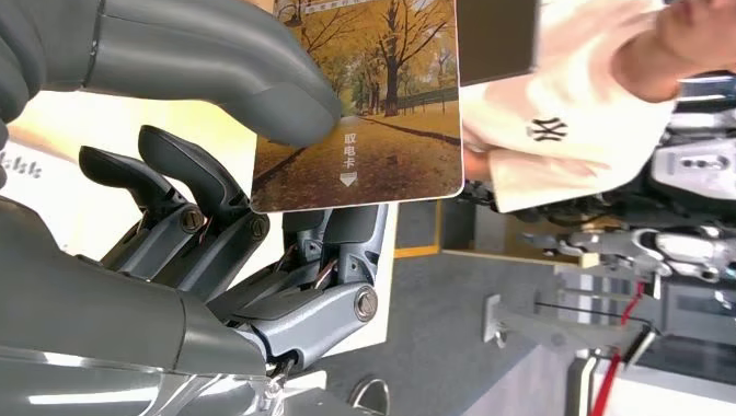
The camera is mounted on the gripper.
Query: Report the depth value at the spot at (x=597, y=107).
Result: 0.88 m
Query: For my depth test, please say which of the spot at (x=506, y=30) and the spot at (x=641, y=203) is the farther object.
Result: The spot at (x=641, y=203)
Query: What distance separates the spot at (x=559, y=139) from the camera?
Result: 0.92 m
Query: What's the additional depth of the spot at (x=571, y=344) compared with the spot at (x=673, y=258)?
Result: 1.51 m
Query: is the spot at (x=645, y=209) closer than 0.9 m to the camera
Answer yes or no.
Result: No
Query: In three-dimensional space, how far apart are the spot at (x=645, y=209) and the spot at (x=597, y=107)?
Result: 1.20 m
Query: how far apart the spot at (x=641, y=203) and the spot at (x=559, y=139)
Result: 1.20 m
